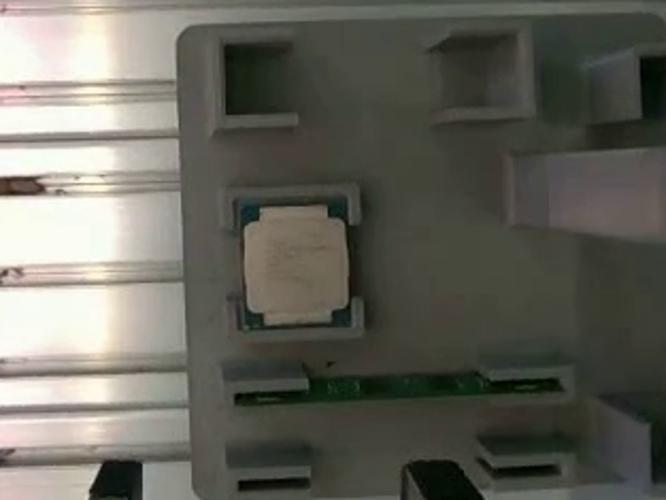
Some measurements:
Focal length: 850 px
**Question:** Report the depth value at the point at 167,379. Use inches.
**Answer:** About 15 inches.

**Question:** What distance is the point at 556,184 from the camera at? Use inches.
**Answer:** About 13 inches.

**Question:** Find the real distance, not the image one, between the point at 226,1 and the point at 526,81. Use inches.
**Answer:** About 5 inches.

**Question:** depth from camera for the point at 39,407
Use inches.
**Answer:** About 14 inches.

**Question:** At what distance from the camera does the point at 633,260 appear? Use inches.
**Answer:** About 16 inches.

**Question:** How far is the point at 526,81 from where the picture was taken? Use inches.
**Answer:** About 13 inches.

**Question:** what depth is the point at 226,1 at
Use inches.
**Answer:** About 14 inches.

